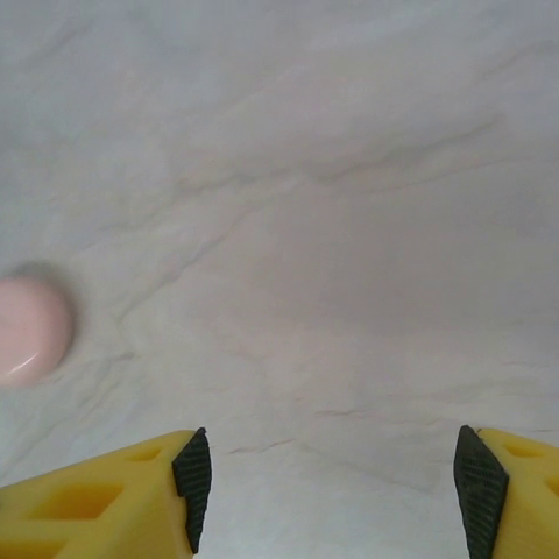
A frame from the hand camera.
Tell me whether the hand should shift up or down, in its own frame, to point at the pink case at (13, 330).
down
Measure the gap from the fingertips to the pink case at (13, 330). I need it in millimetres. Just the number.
180
